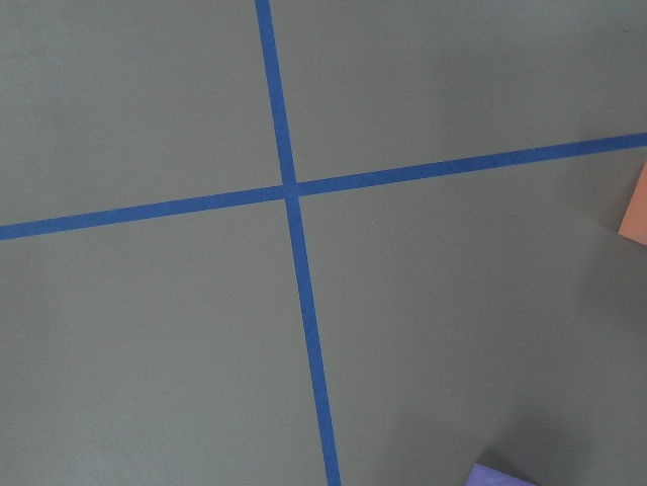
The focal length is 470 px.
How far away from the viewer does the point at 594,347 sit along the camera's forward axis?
0.35m

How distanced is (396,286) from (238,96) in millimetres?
179

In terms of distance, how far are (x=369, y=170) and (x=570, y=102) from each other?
155 millimetres

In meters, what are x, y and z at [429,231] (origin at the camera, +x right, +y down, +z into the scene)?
(0.077, -0.010, 0.343)

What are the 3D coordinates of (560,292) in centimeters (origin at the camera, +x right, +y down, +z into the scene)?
(17.5, 3.5, 34.6)

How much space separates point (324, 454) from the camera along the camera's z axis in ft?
1.15

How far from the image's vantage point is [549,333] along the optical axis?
34.8 cm

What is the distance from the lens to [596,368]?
349 mm

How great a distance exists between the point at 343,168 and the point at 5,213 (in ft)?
0.81

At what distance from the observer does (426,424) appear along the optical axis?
350 mm

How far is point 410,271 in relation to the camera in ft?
1.13

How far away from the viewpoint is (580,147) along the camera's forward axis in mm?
342

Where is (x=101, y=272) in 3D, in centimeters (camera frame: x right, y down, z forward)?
(-16.1, 2.0, 34.1)

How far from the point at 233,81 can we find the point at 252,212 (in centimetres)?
9.4

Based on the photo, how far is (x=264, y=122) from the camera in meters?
0.34

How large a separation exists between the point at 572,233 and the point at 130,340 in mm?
334

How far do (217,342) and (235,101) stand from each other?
17.5cm

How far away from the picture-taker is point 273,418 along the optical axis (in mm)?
348
